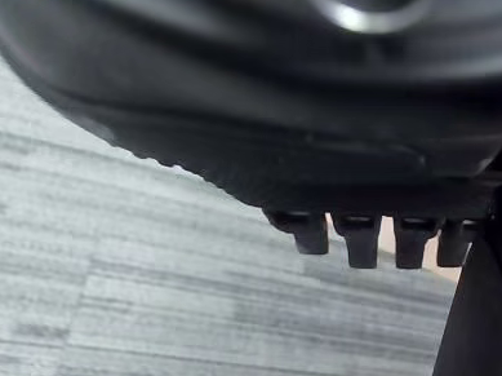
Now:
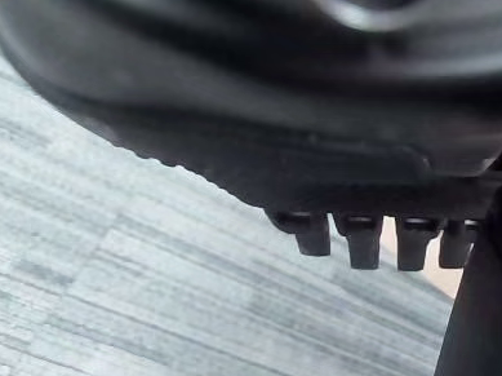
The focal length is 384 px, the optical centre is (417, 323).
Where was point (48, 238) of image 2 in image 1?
[34, 298]
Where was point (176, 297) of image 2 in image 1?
[166, 324]
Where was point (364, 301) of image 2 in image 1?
[339, 286]
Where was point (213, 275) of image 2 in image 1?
[194, 296]
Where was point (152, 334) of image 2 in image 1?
[154, 361]
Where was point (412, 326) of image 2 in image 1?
[389, 298]
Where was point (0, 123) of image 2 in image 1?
out of view
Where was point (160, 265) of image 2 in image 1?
[143, 298]
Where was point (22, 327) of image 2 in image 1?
out of view
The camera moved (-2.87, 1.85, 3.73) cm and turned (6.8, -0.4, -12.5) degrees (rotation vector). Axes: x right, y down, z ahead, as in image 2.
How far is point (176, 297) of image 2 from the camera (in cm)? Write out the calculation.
Same point in image 1: (166, 324)
Lens distortion: small
With the camera's turn undone = (166, 324) rotated by (-6.8, 0.4, 12.5) degrees = (171, 315)
Shift in y = 315 - 297 = 18 px
Pixels from centre = 315 - 323 = -8 px
Depth = (focal length · move down - pixels from centre · move ahead) / shift = (384 · 1.85 - (-8) · 3.73) / 18 = (710.4 - (-29.84)) / 18 = 740.24 / 18 = 41.1 cm
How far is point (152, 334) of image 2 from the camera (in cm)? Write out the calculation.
Same point in image 1: (154, 361)
Lens distortion: small
With the camera's turn undone = (154, 361) rotated by (-6.8, 0.4, 12.5) degrees = (148, 349)
Shift in y = 349 - 334 = 15 px
Pixels from centre = 349 - 323 = 26 px
Depth = (focal length · move down - pixels from centre · move ahead) / shift = (384 · 1.85 - 26 · 3.73) / 15 = (710.4 - 96.98) / 15 = 613.42 / 15 = 40.9 cm
